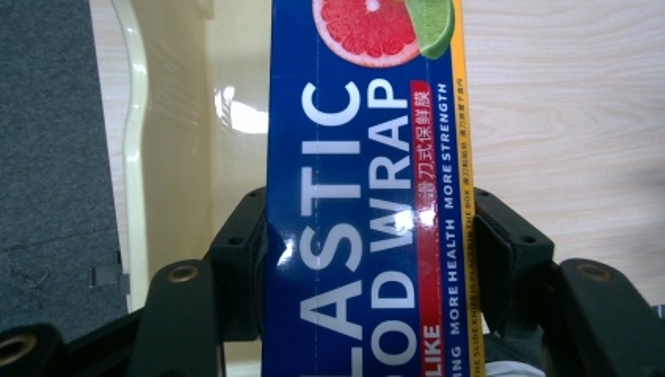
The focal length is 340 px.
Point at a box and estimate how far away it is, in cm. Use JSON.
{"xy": [372, 310], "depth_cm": 8.1}
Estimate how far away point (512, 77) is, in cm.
39.0
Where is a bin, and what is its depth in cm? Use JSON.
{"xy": [196, 41], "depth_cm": 30.8}
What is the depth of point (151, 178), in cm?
20.1
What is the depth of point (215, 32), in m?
0.334
